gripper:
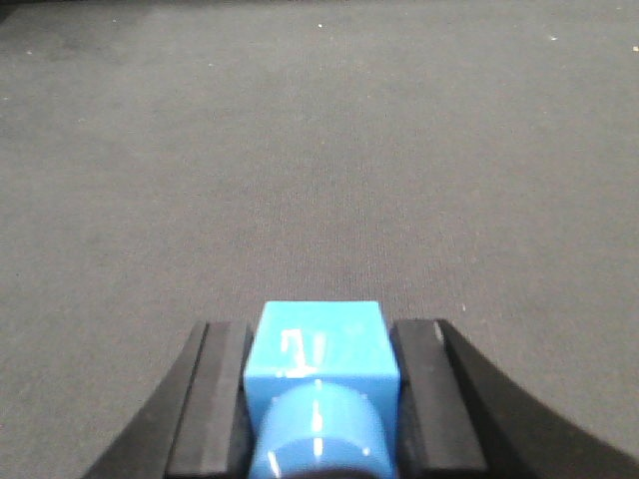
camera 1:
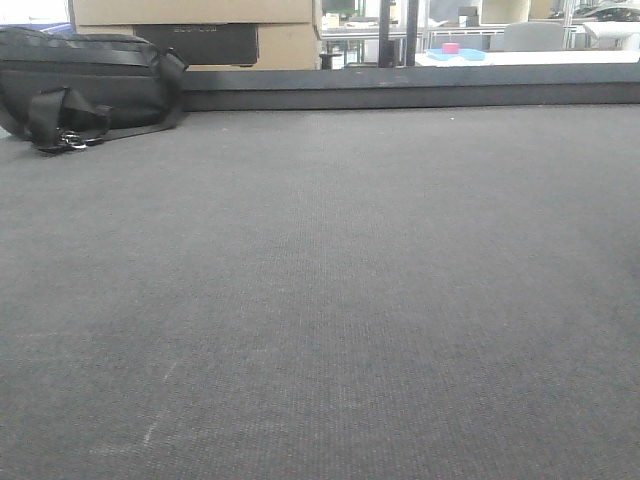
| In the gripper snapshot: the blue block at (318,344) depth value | 10.3 cm |
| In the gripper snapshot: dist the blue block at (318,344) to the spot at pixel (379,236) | 32.0 cm |
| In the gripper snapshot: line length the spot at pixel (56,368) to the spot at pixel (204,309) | 10.6 cm |
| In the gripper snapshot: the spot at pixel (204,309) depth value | 37.5 cm |
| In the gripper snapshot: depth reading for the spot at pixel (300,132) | 52.8 cm |
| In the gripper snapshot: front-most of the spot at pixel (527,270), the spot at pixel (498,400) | the spot at pixel (498,400) |
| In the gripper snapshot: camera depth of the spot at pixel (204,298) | 38.2 cm |
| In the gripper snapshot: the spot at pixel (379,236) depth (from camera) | 41.8 cm |
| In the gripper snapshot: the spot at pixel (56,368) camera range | 34.6 cm |
